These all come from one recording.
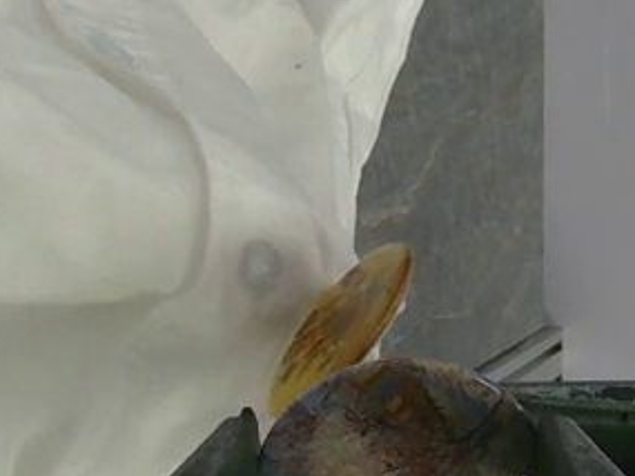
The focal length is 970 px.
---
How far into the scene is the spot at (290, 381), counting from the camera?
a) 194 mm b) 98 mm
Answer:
a)
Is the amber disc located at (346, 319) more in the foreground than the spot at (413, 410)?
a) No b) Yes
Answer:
a)
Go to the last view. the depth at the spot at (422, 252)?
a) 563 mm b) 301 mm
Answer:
a)
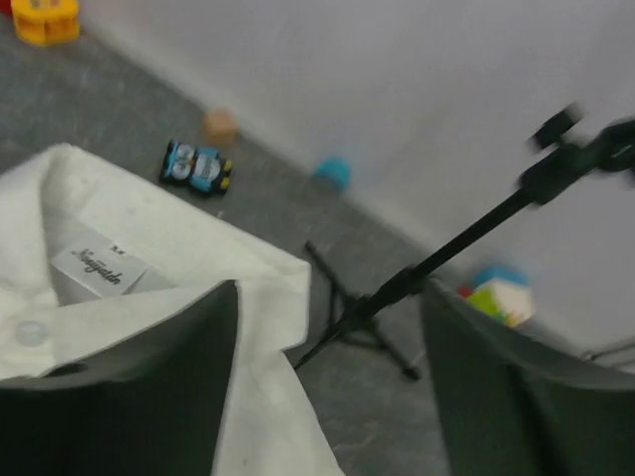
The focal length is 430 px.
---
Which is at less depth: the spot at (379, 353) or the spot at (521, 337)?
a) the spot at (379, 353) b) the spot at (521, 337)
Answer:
b)
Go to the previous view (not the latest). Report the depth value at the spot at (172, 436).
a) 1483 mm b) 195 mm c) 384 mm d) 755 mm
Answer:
b)
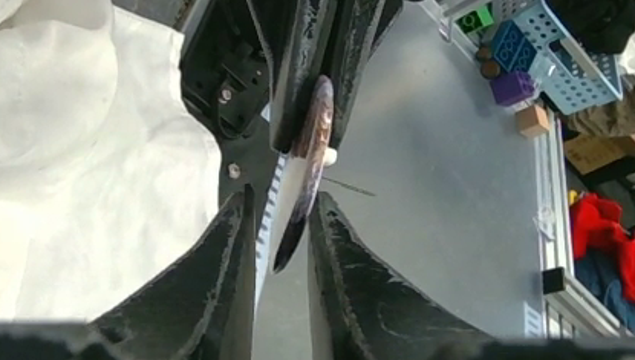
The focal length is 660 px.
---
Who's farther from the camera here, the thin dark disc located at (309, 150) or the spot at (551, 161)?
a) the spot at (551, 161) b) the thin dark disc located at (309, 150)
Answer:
a)
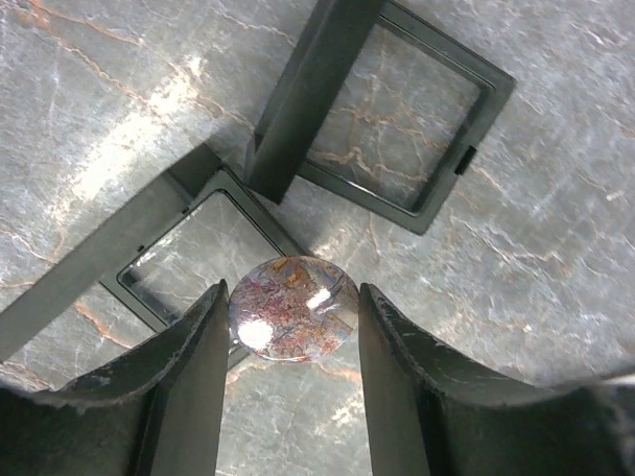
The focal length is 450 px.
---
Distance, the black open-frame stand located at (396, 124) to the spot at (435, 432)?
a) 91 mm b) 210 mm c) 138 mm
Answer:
c)
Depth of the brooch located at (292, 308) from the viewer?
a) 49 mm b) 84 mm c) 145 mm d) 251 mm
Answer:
c)
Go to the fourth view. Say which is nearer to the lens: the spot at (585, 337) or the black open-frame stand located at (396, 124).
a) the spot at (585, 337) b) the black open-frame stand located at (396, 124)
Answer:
b)
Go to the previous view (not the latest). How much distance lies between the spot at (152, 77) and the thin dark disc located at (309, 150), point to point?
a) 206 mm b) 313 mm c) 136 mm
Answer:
b)
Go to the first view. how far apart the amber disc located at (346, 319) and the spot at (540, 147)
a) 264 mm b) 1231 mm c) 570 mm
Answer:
c)
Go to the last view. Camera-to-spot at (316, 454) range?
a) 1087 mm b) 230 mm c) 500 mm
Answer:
b)
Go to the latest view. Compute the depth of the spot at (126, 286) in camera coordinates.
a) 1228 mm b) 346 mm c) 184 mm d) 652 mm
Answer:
c)
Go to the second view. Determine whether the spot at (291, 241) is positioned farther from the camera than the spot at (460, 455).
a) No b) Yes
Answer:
b)
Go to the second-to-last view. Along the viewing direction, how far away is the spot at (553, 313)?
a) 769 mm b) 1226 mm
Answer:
a)
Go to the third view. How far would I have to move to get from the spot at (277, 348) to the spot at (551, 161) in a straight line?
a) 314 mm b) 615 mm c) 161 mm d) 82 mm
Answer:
b)
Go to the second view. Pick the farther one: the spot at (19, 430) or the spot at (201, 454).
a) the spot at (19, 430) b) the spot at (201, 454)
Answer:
b)
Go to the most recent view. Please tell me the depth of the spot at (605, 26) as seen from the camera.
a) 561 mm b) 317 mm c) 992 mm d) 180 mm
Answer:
d)
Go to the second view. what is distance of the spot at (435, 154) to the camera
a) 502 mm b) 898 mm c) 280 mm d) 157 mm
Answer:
a)
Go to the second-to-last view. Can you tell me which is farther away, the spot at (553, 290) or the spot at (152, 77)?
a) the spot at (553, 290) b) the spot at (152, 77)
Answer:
a)
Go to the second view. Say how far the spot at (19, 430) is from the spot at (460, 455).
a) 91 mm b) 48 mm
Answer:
a)
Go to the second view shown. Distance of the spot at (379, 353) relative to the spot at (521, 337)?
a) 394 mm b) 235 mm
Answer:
a)
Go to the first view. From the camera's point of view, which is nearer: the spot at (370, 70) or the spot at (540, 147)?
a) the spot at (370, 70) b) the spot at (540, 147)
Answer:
a)
